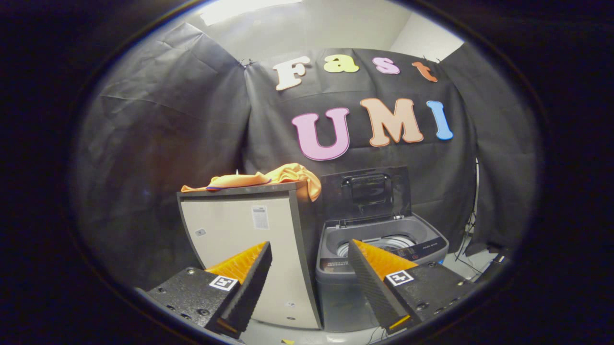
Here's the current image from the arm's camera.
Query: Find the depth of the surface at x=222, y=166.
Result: 70.9 centimeters, roughly.
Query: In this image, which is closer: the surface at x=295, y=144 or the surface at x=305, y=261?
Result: The surface at x=305, y=261 is nearer the lens.
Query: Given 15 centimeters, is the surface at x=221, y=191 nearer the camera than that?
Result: no
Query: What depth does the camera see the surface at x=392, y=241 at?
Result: 51.2 centimeters or so.
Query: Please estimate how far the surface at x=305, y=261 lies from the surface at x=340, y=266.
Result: Straight line: 11.4 centimeters.
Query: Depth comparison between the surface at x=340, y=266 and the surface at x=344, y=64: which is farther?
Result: The surface at x=344, y=64 is more distant.
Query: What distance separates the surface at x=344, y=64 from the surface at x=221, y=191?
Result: The distance is about 107.1 centimeters.
